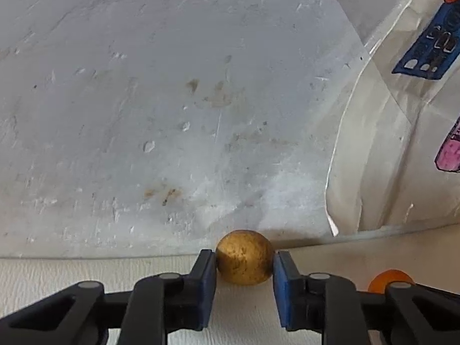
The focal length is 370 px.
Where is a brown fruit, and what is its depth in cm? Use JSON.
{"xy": [244, 264], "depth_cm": 15.7}
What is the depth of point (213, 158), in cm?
14.1
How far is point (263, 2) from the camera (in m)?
0.101
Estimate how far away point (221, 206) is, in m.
0.164
